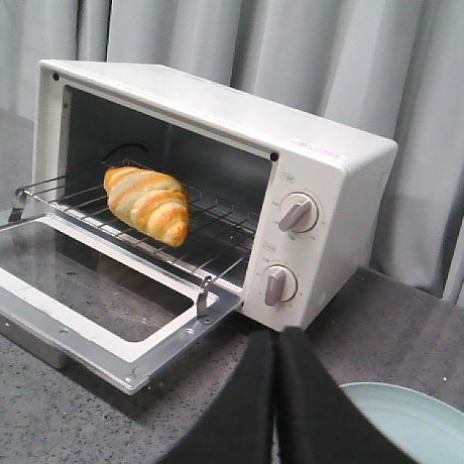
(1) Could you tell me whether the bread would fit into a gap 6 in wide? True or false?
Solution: True.
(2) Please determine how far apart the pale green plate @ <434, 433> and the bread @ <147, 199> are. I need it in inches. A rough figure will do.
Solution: 14 in.
